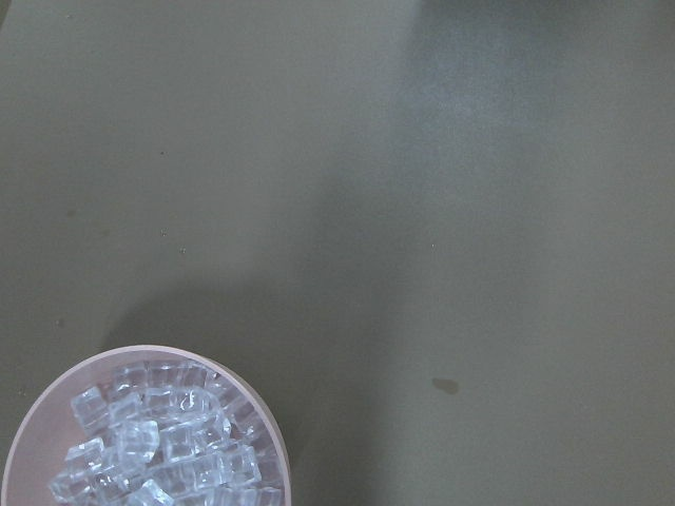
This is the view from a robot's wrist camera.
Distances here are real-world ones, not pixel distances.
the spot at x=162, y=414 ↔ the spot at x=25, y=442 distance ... 9 centimetres
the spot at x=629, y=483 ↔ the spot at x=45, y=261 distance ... 53 centimetres
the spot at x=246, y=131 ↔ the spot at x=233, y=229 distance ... 9 centimetres
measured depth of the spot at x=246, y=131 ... 44 centimetres
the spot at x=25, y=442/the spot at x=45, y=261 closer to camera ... the spot at x=25, y=442
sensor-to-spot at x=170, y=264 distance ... 44 centimetres
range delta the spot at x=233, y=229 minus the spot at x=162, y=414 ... 8 centimetres
